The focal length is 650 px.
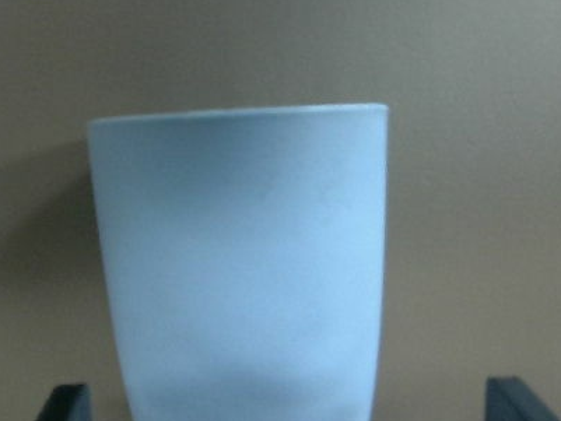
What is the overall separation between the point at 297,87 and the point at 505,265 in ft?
0.343

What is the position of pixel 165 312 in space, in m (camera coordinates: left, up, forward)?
(0.030, -0.027, 0.170)

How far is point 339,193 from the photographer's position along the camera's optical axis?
0.178 m

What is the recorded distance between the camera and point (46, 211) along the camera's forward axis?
18.9cm

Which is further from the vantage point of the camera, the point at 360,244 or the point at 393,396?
the point at 393,396

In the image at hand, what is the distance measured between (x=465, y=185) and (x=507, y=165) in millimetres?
20

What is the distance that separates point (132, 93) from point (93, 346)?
0.078 m

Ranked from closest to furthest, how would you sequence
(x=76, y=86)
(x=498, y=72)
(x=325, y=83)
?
(x=76, y=86), (x=325, y=83), (x=498, y=72)

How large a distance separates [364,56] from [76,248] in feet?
0.384

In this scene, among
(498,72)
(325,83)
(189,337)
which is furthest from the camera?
(498,72)

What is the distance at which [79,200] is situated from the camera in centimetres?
19.3

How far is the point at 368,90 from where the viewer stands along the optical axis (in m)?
0.228

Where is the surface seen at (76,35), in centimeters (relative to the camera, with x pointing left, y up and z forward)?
(6.2, 5.3, 19.0)

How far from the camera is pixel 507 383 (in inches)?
5.75

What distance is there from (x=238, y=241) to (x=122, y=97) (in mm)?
65

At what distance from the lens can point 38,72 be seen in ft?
0.613

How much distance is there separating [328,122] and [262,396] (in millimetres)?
75

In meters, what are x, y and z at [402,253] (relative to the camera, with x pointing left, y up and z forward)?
(-0.043, -0.015, 0.234)

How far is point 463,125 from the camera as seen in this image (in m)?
0.243

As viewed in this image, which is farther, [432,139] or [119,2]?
[432,139]

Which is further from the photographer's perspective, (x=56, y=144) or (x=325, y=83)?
(x=325, y=83)

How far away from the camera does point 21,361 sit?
0.188 meters

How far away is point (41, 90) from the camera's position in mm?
187
